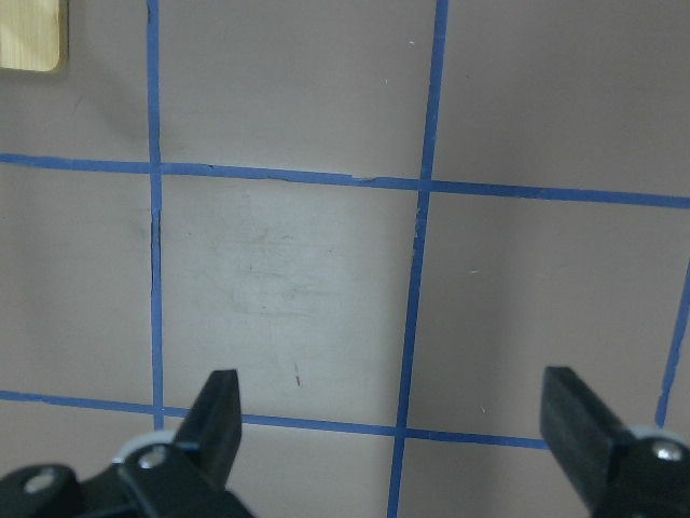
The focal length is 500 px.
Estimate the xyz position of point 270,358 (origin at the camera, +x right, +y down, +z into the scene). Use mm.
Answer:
(-80, 96, 480)

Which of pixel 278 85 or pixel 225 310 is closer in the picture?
pixel 278 85

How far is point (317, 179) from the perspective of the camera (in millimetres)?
443

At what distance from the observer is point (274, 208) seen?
450 mm

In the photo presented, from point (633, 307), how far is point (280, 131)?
349mm

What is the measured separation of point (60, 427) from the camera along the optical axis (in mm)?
508

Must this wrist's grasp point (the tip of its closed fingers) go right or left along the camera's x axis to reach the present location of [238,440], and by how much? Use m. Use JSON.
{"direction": "left", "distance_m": 0.044}

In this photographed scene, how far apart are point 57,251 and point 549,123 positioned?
455 mm

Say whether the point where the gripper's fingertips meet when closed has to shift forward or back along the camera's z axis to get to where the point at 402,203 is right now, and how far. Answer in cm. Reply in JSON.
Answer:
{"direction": "forward", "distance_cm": 28.4}

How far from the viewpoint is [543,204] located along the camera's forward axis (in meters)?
0.436

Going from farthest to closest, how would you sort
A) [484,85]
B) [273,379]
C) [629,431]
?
1. [273,379]
2. [484,85]
3. [629,431]

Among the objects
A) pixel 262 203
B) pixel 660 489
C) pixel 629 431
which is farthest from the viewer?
pixel 262 203

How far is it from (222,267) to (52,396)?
0.226 meters

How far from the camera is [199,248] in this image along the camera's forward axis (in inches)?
18.18

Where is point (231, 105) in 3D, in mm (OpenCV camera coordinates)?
(-105, -131, 434)

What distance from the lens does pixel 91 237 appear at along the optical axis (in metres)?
0.465

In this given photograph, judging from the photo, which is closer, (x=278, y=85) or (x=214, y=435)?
(x=214, y=435)

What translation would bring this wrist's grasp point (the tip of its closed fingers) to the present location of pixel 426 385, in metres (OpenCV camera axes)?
(0.057, 0.083, 0.318)

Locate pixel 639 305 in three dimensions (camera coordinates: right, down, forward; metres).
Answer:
(0.256, 0.043, 0.450)

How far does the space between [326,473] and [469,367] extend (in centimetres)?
17.9

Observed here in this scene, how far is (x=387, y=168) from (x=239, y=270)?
163 mm

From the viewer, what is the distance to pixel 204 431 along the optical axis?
11.2cm

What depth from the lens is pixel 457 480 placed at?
1.628ft

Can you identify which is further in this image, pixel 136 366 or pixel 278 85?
pixel 136 366

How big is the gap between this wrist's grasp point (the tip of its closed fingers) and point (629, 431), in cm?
6.9

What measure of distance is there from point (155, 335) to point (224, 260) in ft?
0.336

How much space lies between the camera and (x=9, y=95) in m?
0.442
